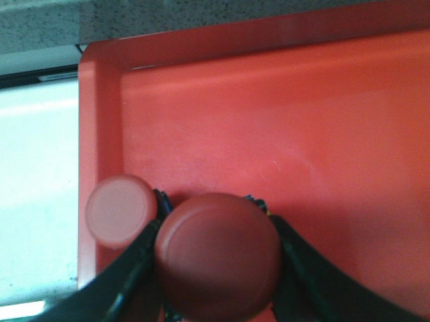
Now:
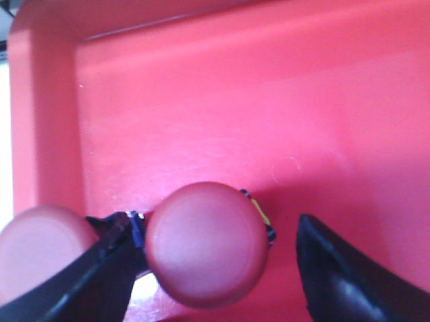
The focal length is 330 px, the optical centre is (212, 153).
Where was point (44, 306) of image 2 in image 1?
on the gripper
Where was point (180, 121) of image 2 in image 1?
[196, 132]
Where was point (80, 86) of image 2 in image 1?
[124, 103]
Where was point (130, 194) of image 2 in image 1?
[157, 182]
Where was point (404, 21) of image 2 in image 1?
[356, 72]
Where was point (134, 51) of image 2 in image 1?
[164, 81]
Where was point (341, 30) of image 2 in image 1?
[312, 76]
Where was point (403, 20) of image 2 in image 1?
[355, 72]
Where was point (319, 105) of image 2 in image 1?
[295, 126]
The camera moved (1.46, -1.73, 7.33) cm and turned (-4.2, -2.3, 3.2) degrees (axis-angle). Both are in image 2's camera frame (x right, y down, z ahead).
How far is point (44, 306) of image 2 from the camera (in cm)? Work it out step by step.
In image 1: it moves with the camera, so can't triangulate
Depth by eye ~ 6.7 cm
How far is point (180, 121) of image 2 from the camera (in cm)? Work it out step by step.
In image 1: (196, 132)
Lens distortion: small
Corrected for the turn = (196, 132) rotated by (4.2, 2.3, -3.2) degrees = (207, 108)
Parallax in x = 207 - 180 = 27 px
Pixels from centre = 207 - 212 = -5 px
Depth = (focal length * move right - pixels from centre * move ahead) / parallax = (330 * 1.46 - (-5) * 7.33) / 27 = (481.8 - (-36.65)) / 27 = 518.45 / 27 = 19.2 cm
